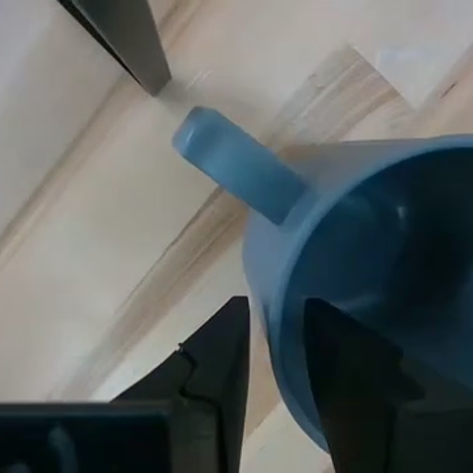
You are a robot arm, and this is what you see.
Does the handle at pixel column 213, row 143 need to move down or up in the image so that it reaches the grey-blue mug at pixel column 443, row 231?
Down
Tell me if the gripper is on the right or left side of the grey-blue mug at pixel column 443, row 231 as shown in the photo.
Left
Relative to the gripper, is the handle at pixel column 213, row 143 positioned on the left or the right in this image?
Left
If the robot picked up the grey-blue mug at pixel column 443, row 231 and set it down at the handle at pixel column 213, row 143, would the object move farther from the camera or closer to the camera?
Closer
